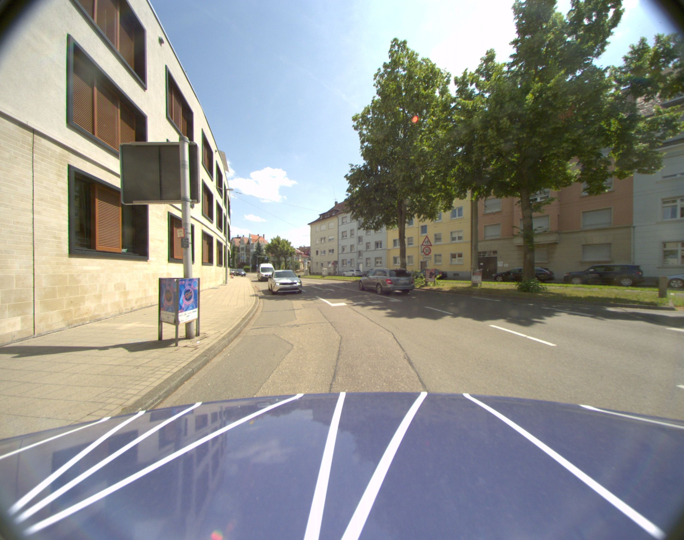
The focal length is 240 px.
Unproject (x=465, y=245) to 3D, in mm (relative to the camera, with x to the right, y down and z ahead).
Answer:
(15790, -3461, 31102)

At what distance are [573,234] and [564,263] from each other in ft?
9.11

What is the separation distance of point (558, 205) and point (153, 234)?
31818 mm

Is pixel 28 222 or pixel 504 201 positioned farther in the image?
pixel 504 201

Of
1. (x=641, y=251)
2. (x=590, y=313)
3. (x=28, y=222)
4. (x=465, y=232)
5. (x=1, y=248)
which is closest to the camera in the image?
(x=1, y=248)

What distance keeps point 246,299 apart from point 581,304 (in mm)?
13852

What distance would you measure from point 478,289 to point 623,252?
17.9 m

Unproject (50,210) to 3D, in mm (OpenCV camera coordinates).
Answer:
(-6326, -1353, 5192)

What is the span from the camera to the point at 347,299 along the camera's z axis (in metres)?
12.6

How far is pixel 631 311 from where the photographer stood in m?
7.61

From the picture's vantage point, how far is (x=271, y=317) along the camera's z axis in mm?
8353

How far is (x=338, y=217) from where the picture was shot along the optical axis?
52.9m

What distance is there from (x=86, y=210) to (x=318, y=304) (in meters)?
7.85

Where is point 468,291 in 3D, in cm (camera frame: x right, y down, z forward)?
(652, 96, 1253)

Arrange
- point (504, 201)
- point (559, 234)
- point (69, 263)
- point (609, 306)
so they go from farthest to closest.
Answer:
1. point (504, 201)
2. point (559, 234)
3. point (609, 306)
4. point (69, 263)

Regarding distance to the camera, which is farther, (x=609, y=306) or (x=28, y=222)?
(x=609, y=306)

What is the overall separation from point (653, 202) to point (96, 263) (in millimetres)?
34093

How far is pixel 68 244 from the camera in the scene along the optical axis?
551cm

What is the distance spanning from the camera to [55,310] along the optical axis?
5287 millimetres

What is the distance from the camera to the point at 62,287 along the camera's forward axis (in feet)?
17.9

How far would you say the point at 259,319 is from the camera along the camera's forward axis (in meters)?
8.08

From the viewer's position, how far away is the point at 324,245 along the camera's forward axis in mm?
58751

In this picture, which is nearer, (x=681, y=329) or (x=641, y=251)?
(x=681, y=329)
